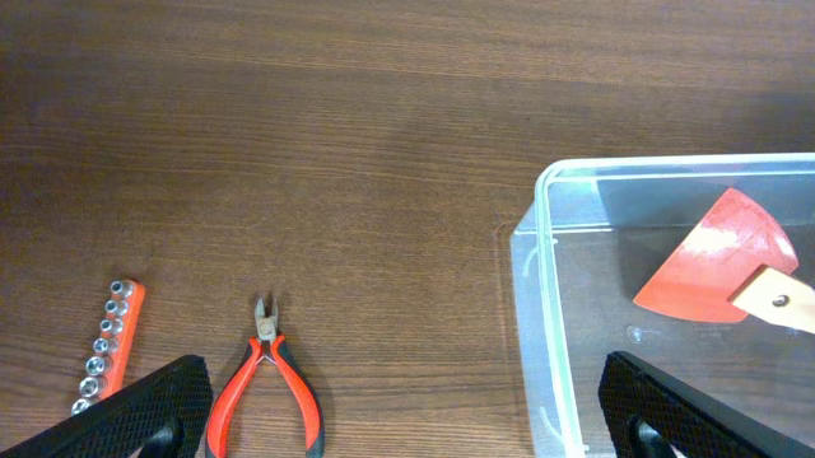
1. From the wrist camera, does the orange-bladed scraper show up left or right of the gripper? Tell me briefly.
Looks like right.
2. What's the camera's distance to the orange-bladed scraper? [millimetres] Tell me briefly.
Around 283 mm.
